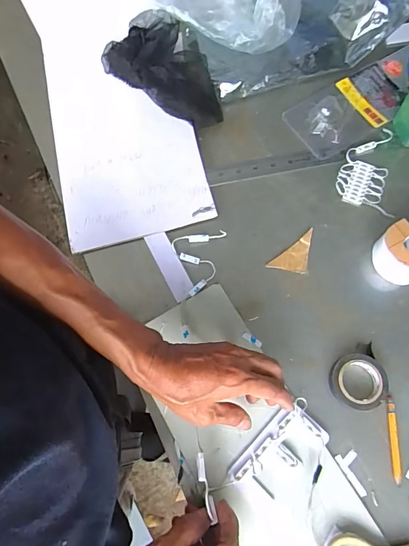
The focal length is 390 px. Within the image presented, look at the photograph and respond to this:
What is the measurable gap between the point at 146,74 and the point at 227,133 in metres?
0.141

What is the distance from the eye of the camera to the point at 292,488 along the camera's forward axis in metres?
0.415

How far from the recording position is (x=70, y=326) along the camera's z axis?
1.175ft

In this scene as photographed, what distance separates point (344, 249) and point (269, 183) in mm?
137

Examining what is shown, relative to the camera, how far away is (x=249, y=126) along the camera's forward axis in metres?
0.584

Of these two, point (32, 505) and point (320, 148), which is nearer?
point (32, 505)

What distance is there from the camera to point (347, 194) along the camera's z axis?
53.4cm

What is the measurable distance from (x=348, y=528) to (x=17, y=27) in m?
0.875

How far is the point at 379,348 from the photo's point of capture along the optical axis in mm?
466

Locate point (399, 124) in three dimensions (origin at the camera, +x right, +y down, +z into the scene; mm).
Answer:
(283, -215, 567)

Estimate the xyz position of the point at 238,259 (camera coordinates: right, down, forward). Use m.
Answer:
(0.045, -0.017, 0.513)

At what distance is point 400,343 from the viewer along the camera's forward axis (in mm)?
469

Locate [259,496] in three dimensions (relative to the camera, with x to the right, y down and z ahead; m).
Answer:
(0.058, 0.237, 0.414)

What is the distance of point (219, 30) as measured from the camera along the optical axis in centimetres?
58.2

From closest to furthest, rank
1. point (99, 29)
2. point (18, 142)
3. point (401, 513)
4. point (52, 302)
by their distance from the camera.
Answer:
point (52, 302) → point (401, 513) → point (99, 29) → point (18, 142)

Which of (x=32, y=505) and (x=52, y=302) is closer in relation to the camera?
(x=32, y=505)

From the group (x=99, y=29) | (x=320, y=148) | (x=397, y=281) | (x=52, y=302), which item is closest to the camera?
(x=52, y=302)

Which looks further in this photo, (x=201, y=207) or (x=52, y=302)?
(x=201, y=207)

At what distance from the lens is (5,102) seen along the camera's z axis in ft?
5.231

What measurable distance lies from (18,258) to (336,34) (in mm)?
594

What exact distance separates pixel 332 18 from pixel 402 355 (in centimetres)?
53.4

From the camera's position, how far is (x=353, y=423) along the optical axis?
437mm

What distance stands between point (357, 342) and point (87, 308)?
317mm
